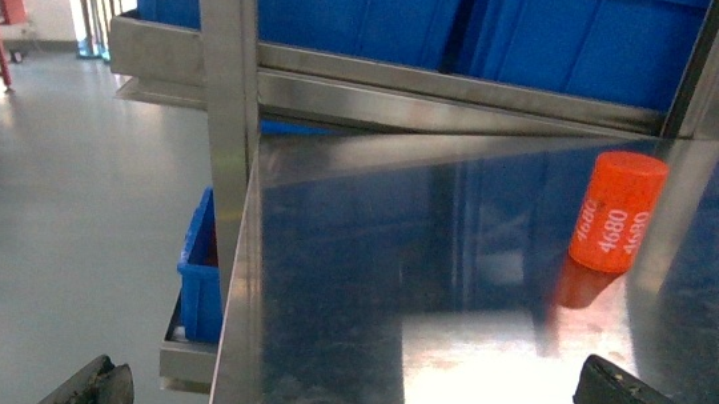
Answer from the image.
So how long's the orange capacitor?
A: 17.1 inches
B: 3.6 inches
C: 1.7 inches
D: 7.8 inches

B: 3.6 inches

